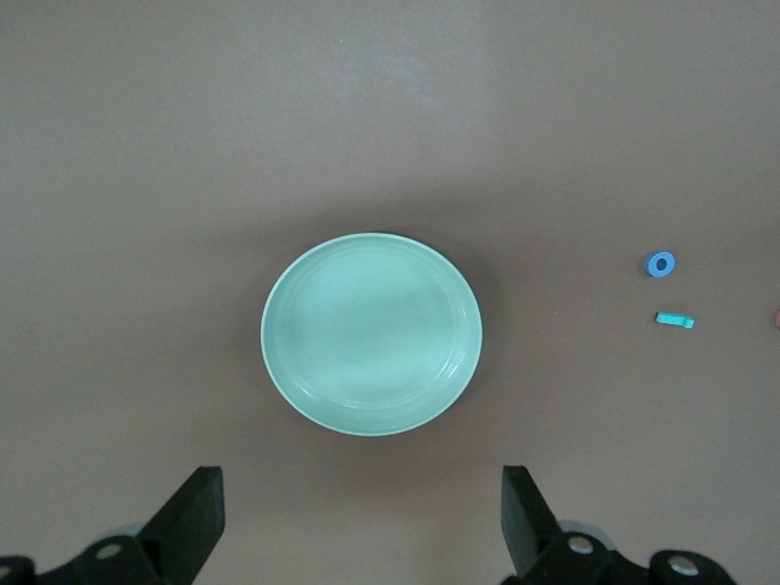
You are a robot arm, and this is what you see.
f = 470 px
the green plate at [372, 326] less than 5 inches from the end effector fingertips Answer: No
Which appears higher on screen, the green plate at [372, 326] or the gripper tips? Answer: The green plate at [372, 326]
